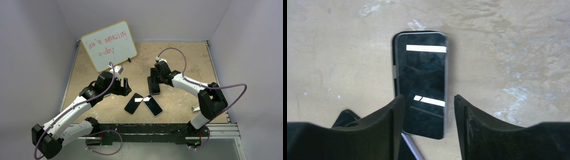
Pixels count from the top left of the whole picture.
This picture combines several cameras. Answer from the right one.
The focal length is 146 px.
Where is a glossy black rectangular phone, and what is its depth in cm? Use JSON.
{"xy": [422, 76], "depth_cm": 19.6}
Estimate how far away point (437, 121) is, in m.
0.21
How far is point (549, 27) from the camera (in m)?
0.16
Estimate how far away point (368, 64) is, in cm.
22.1
